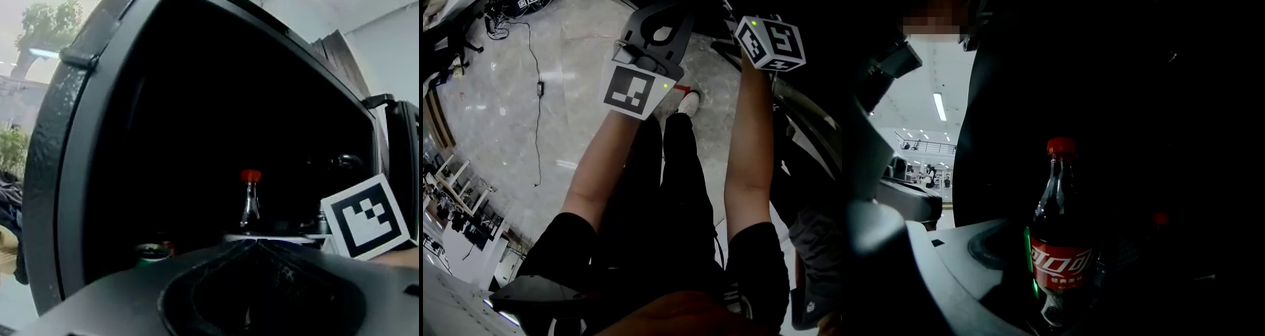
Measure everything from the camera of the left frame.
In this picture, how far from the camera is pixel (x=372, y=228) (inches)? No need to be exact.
4 inches

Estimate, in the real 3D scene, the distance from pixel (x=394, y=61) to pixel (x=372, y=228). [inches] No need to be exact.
72 inches

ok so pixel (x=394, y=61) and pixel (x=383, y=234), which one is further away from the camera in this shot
Pixel (x=394, y=61)

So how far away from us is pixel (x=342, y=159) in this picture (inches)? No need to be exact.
8 inches

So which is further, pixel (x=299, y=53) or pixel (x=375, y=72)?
Pixel (x=375, y=72)

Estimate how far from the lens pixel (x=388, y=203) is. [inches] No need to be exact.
4 inches

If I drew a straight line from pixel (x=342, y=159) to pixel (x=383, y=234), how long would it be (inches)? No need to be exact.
5 inches

